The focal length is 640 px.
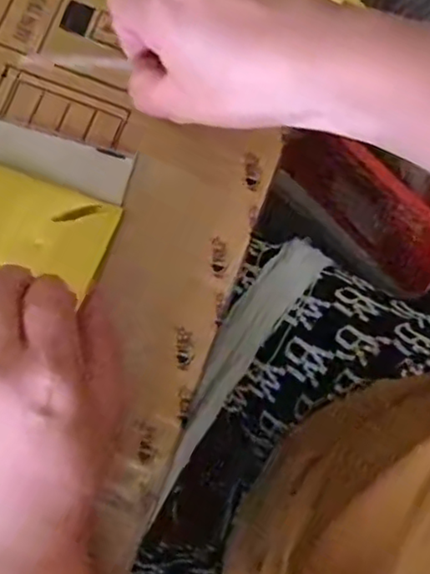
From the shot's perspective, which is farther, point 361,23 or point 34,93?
point 34,93

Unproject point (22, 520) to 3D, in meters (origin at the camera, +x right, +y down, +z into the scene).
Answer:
(-0.075, 0.092, 0.241)

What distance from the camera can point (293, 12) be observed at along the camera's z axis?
11.29 inches

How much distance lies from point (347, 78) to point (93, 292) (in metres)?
0.15

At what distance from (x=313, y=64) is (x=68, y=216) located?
138 millimetres

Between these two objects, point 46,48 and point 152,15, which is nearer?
point 152,15

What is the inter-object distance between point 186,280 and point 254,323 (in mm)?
247

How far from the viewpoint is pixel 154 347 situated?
1.056 feet

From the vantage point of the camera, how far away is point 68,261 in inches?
12.71

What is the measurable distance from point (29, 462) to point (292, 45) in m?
0.20

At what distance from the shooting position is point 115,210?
33.3 centimetres

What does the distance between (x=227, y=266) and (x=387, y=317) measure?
0.25m

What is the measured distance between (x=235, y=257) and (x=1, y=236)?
121 mm

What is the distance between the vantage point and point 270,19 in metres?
0.28

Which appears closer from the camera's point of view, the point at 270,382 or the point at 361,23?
the point at 361,23

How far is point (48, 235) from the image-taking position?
0.33m

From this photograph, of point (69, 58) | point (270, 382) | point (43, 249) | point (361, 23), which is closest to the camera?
point (361, 23)

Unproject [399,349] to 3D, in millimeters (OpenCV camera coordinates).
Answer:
(146, 51, 518)

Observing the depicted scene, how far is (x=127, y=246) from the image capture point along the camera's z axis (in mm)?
331

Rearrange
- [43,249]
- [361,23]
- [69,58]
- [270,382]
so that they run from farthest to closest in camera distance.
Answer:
[270,382] → [69,58] → [43,249] → [361,23]

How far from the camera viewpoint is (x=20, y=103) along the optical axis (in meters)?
0.35

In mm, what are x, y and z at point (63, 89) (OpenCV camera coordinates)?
(-83, -107, 353)

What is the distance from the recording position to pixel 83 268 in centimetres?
32.3
